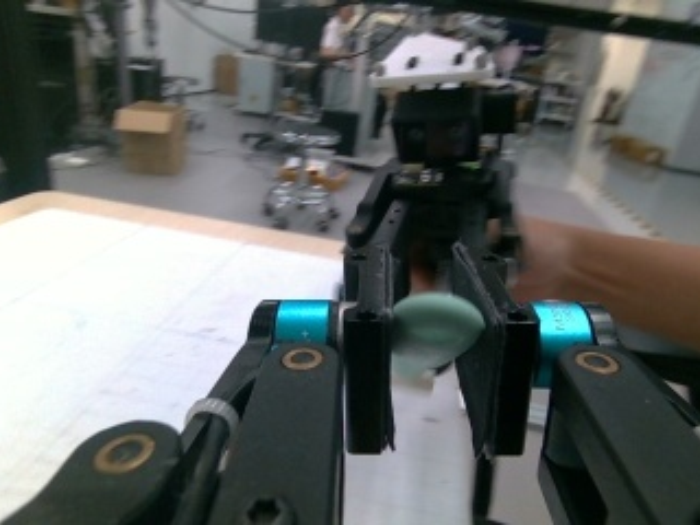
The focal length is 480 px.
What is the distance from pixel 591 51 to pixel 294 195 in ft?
13.44

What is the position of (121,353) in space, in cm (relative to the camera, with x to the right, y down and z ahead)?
(-17.0, 6.8, 36.1)

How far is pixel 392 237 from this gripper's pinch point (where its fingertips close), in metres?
0.10

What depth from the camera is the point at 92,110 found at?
327.6cm

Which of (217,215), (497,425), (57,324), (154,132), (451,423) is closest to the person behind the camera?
(497,425)

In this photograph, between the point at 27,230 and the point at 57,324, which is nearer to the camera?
the point at 57,324

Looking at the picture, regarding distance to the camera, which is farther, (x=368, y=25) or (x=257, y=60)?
(x=257, y=60)

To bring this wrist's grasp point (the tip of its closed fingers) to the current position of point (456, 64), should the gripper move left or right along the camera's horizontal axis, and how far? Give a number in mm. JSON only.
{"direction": "right", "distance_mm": 31}

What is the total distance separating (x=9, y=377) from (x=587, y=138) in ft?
18.22

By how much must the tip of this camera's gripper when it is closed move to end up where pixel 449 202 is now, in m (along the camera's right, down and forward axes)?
(0.033, -0.036, 0.114)

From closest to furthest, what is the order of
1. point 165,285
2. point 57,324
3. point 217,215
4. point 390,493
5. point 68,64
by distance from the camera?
point 390,493
point 57,324
point 165,285
point 217,215
point 68,64

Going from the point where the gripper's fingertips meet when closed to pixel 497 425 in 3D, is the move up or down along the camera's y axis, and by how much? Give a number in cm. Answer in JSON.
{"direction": "down", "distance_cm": 2.1}

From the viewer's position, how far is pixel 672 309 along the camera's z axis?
0.28m

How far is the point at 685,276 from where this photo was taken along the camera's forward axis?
0.898ft

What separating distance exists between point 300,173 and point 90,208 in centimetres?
185.0

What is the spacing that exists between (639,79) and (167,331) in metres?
5.39

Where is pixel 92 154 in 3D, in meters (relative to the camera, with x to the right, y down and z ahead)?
(-1.593, -0.673, 3.017)

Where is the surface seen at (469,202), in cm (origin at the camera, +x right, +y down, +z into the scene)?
(5.7, -2.9, 22.3)

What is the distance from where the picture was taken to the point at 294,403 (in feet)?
0.19

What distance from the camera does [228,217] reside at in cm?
231.3

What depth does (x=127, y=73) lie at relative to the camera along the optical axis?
3.21m

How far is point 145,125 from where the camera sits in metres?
2.66

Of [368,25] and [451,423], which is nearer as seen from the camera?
[451,423]

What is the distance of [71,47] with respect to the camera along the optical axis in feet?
10.25

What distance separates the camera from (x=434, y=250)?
23.1 centimetres

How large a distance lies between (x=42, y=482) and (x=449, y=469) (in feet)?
0.74
